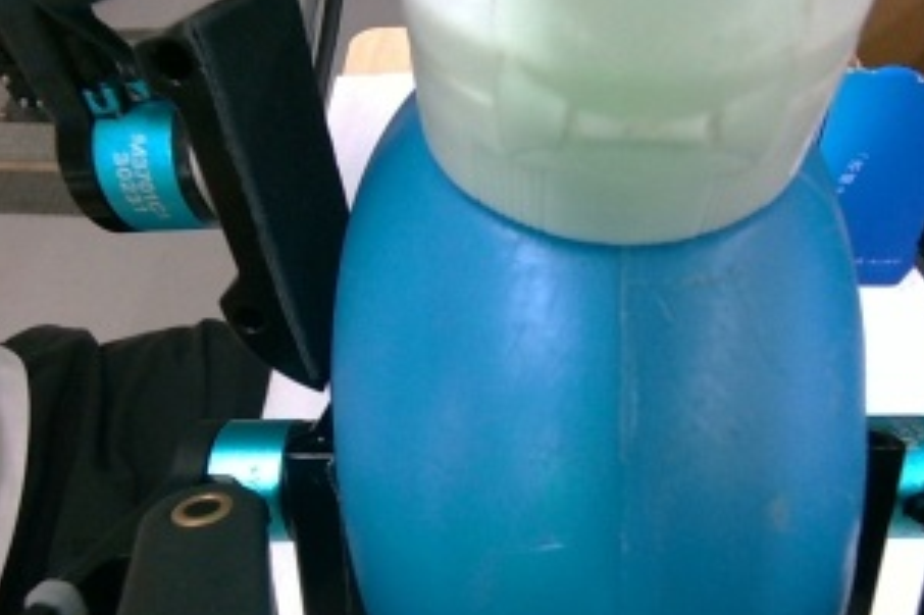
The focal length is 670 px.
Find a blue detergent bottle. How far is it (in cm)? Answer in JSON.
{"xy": [604, 417], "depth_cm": 5.3}
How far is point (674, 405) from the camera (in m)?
0.053
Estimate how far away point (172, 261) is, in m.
1.506
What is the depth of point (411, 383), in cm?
5.8
